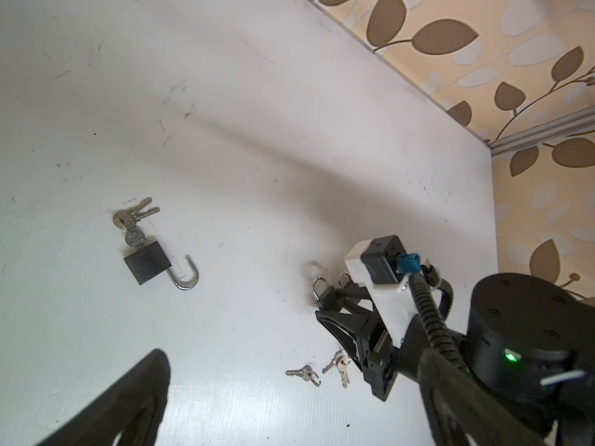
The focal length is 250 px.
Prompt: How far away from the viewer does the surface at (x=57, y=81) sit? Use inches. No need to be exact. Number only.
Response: 9

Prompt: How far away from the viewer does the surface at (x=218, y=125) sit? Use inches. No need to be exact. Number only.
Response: 12

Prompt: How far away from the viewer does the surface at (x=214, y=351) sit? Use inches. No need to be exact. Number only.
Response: 11

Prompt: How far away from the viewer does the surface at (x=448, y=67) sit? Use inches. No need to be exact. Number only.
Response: 22

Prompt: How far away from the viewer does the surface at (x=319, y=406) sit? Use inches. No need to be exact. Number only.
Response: 13

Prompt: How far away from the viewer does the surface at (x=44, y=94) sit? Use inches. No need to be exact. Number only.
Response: 9

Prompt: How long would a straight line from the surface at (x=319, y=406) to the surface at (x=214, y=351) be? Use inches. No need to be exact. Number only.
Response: 6

